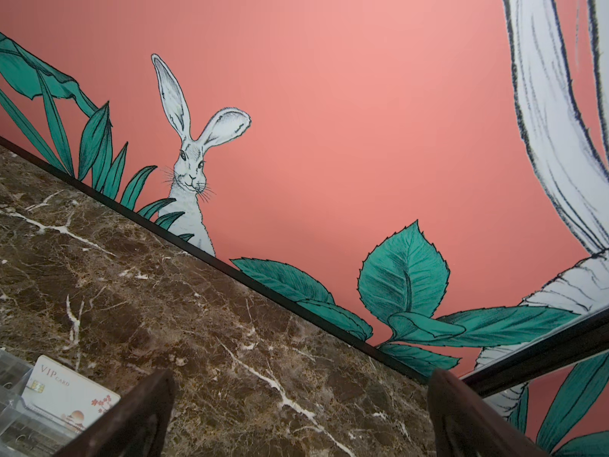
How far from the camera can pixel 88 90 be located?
427 millimetres

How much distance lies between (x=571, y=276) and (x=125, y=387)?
2.111 feet

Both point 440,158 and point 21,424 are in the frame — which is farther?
point 440,158

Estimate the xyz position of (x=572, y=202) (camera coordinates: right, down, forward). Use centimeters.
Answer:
(34.0, -3.0, 33.4)

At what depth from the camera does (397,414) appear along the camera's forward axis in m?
0.456

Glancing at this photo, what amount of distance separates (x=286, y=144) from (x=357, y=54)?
5.61 inches

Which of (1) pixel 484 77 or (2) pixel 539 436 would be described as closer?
(1) pixel 484 77

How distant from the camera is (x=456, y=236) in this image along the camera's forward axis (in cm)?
39.6

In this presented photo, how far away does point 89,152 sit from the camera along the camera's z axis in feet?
1.626

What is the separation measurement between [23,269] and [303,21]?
20.32 inches

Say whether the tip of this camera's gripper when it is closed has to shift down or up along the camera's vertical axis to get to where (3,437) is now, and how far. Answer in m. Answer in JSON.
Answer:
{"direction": "down", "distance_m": 0.131}

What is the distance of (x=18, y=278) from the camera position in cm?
36.3

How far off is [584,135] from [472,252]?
6.99 inches

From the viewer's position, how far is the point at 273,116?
14.77 inches

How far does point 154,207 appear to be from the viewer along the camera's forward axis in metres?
0.527

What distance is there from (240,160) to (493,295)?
0.467 m

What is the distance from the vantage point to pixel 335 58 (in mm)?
321

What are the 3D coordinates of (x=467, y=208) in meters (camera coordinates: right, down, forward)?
(0.231, -0.025, 0.371)

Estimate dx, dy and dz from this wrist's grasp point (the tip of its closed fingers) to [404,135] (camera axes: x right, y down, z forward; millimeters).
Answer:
(134, -167, 251)

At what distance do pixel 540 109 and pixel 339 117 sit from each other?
0.225 metres

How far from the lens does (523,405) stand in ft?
1.425

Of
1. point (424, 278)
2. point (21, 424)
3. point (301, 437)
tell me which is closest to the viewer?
point (21, 424)

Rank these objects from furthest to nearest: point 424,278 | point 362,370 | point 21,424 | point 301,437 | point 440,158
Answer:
point 362,370 > point 424,278 > point 301,437 > point 440,158 > point 21,424

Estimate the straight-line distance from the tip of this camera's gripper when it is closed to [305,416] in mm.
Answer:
372

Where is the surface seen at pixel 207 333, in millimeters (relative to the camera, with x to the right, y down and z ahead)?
(-162, 164, 418)

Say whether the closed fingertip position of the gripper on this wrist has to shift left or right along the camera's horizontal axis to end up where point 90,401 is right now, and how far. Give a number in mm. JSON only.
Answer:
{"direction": "left", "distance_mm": 204}
